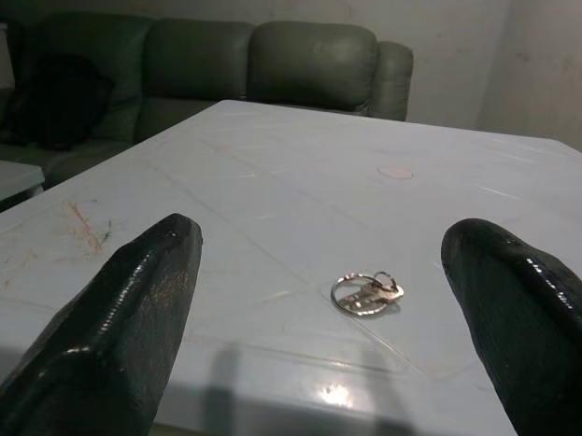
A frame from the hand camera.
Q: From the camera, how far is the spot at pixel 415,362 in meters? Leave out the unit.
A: 0.219
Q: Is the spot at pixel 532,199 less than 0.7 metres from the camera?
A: Yep
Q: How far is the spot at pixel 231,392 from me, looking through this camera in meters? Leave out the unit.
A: 0.194
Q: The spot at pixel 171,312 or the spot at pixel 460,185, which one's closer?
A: spot at pixel 171,312
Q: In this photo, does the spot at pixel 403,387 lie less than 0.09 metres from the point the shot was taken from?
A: Nope
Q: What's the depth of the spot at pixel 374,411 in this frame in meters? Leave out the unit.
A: 0.191
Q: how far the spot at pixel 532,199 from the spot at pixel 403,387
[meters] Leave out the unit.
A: 0.381
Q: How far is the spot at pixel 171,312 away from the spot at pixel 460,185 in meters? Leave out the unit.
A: 0.491
